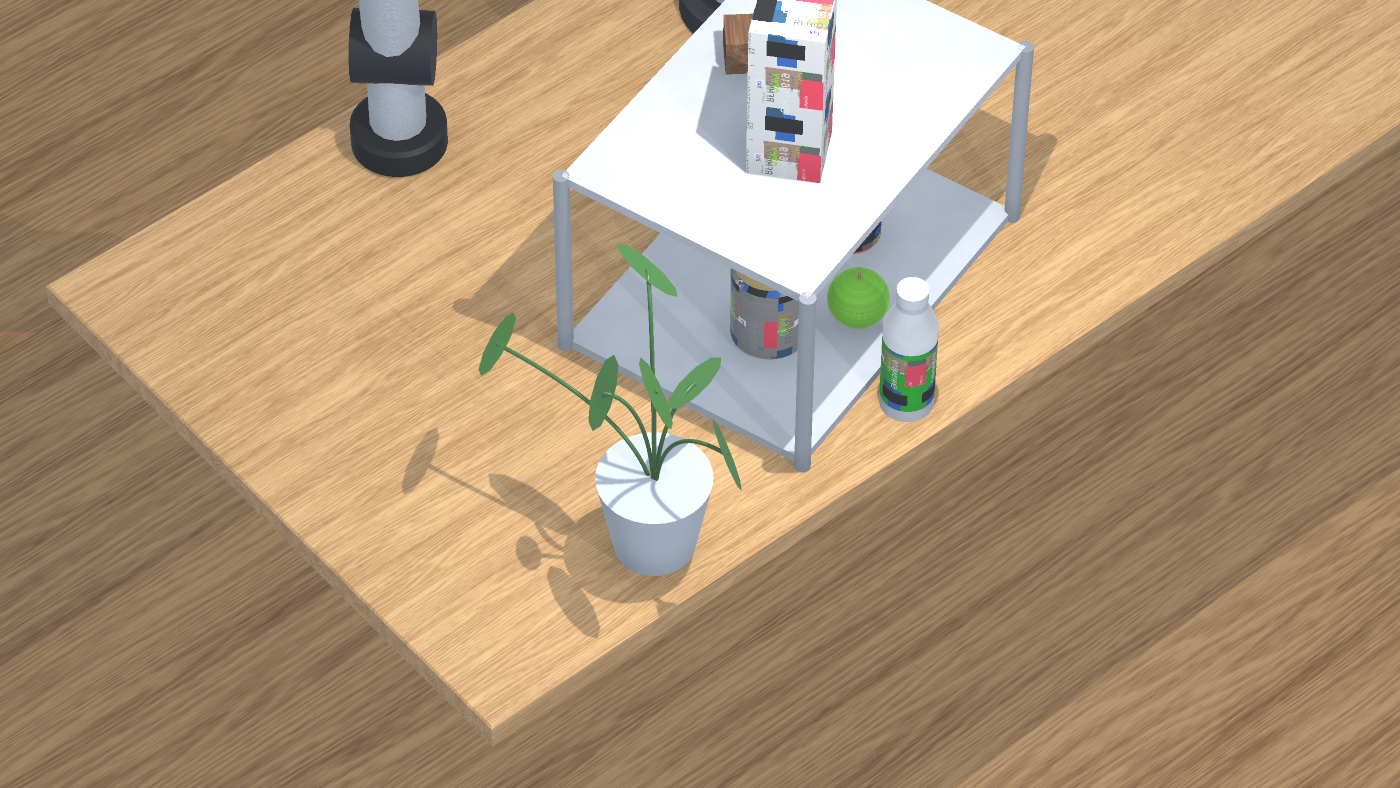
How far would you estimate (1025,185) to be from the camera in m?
4.57

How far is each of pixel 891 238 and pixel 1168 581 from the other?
73.7 cm

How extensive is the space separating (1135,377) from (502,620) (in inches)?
49.41

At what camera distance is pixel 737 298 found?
4.36 m

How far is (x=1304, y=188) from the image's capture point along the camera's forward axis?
457.3 cm

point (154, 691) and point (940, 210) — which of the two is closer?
point (940, 210)

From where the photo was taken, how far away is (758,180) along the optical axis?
4.25 meters

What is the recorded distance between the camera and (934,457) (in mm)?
5178

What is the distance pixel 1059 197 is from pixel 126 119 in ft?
4.63

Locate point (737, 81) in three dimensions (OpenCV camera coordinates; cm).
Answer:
(3.5, -29.2, 432.9)

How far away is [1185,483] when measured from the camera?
5155 mm

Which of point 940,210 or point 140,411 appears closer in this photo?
point 940,210

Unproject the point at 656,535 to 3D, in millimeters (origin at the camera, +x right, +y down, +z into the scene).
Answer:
(-39, 128, 4187)

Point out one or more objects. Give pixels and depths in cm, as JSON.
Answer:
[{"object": "bottle", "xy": [909, 353], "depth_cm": 429.7}]

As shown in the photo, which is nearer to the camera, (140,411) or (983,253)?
(983,253)

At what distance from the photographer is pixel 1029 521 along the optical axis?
5119 mm

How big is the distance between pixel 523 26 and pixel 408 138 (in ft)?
0.73

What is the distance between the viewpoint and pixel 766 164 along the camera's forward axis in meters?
4.24
